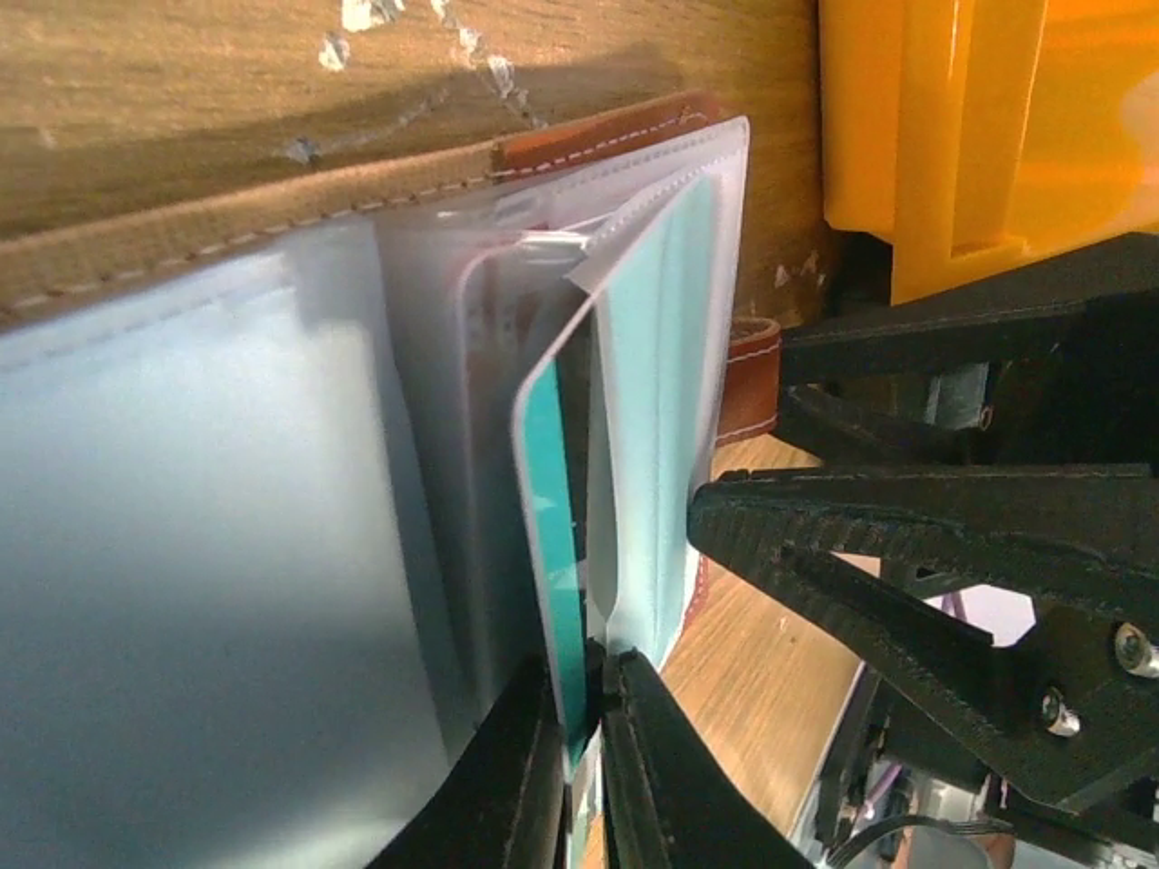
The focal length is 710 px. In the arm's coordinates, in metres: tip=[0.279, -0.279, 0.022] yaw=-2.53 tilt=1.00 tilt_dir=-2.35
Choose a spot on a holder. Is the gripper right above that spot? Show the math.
Holder: at (616, 138)
Going straight down, the gripper lands at: (582, 696)
Error right in the picture ≈ 0.021 m
Error up in the picture ≈ 0.072 m
Picture right, in the arm's axes = (cos(yaw), sin(yaw)) = (cos(-2.53), sin(-2.53)) = (-0.819, -0.574)
Picture up, in the arm's axes = (-sin(yaw), cos(yaw)) = (0.574, -0.819)
Move = error right * picture right + error up * picture up = 0.021 * (-0.819, -0.574) + 0.072 * (0.574, -0.819) = (0.024, -0.071) m
Goal = tip + move = (0.279, -0.279) + (0.024, -0.071) = (0.303, -0.350) m
Distance to move = sqrt(0.024^2 + (-0.071)^2) = 0.075 m
Lined up (within 0.02 m)? 0.075 >= 0.02, so no
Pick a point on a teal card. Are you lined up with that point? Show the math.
Teal card: at (549, 525)
Going straight down, the gripper lands at: (582, 696)
Error right in the picture ≈ -0.015 m
Error up in the picture ≈ 0.031 m
Picture right, in the arm's axes = (cos(yaw), sin(yaw)) = (cos(-2.53), sin(-2.53)) = (-0.819, -0.574)
Picture up, in the arm's axes = (-sin(yaw), cos(yaw)) = (0.574, -0.819)
Move = error right * picture right + error up * picture up = -0.015 * (-0.819, -0.574) + 0.031 * (0.574, -0.819) = (0.030, -0.017) m
Goal = tip + move = (0.279, -0.279) + (0.030, -0.017) = (0.309, -0.296) m
Distance to move = sqrt(0.030^2 + (-0.017)^2) = 0.034 m
Lined up (within 0.02 m)? 0.034 >= 0.02, so no
